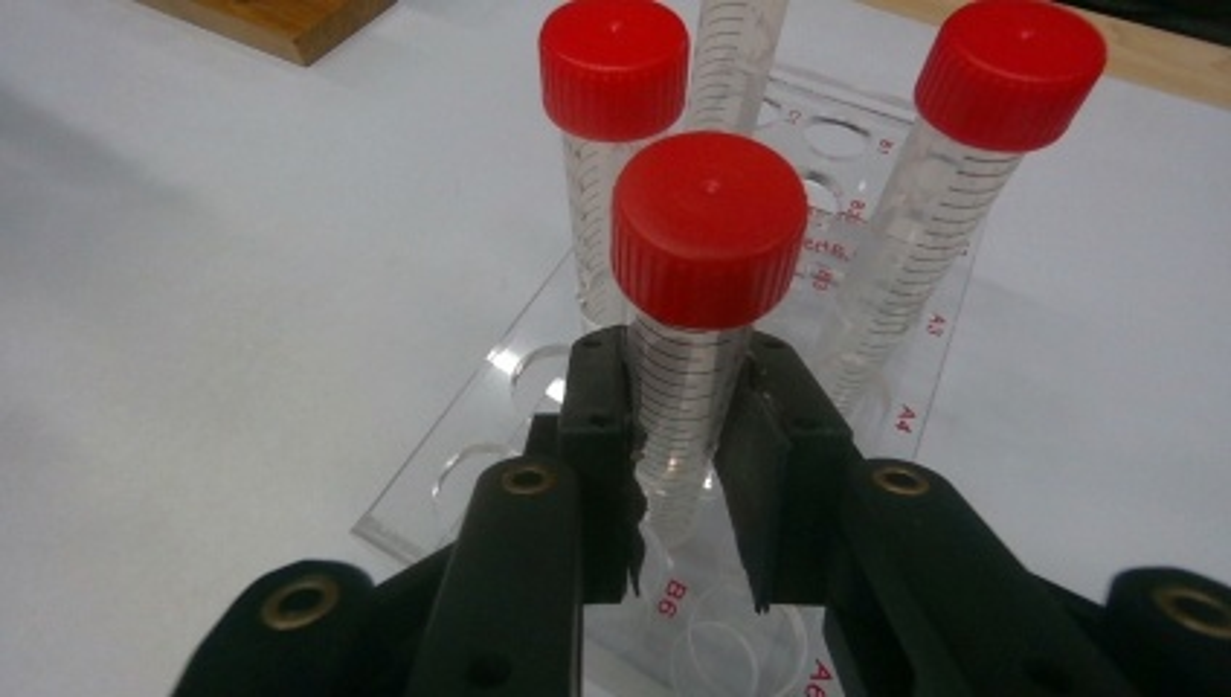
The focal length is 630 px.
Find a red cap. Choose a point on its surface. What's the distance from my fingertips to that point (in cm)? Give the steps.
Where the fingertips would meet: at (664, 384), depth: about 11.2 cm
Red cap: at (712, 201), depth: about 5.5 cm
Forward = object depth - fingertip depth = 5.5 - 11.2 = -5.7 cm
Right of the fingertips: about 0.0 cm
Down from the fingertips: about -1.9 cm
Straight-line distance = sqrt(forward^2 + right^2 + down^2) = sqrt((-5.7)^2 + 0.0^2 + (-1.9)^2) = 6.0 cm
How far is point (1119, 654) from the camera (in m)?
0.057
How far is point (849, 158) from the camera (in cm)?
15.5
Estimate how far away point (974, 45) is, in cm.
8.3
